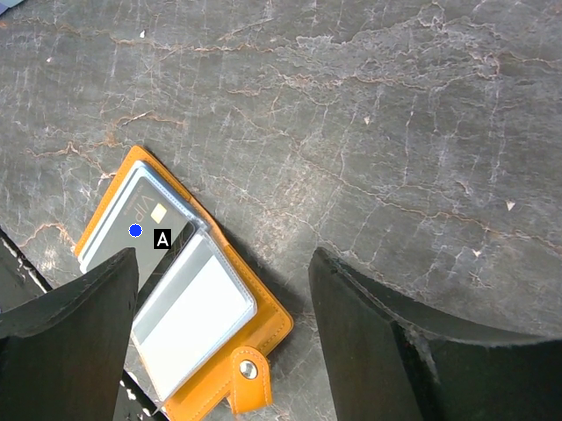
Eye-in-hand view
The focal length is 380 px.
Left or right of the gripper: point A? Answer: Left
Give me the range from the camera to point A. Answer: 249 millimetres
